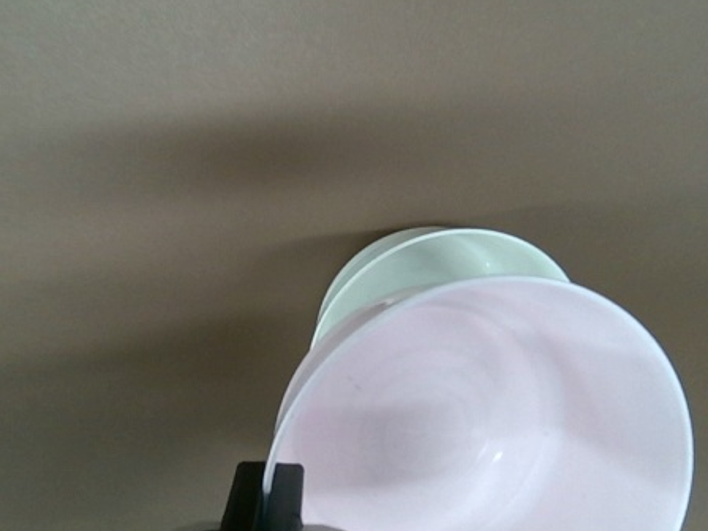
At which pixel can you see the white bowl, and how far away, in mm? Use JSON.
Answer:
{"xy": [430, 266], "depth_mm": 274}

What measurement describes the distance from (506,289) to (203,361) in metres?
0.154

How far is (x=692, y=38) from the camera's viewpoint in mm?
275

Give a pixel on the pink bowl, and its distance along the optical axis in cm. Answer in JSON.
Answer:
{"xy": [492, 451], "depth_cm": 21.6}

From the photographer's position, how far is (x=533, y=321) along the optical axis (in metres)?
0.190

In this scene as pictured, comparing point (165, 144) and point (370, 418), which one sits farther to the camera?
point (165, 144)

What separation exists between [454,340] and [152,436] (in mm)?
160

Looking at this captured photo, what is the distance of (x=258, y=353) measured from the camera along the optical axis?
0.929 ft

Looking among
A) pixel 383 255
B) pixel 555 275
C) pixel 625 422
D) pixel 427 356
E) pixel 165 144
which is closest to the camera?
pixel 625 422

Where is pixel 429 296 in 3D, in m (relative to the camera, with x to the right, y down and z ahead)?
(0.019, 0.008, 0.160)

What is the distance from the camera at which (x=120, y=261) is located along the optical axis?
0.252 meters

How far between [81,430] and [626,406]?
228mm

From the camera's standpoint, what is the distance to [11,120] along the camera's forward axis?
223 millimetres

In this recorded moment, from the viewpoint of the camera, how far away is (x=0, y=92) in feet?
0.718

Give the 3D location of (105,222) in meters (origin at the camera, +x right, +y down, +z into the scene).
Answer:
(-0.103, -0.018, 0.245)

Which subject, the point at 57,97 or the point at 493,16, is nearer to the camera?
the point at 57,97

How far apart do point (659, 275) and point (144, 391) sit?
25.6 centimetres

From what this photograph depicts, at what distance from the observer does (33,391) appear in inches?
10.36

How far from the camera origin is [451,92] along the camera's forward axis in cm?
25.8
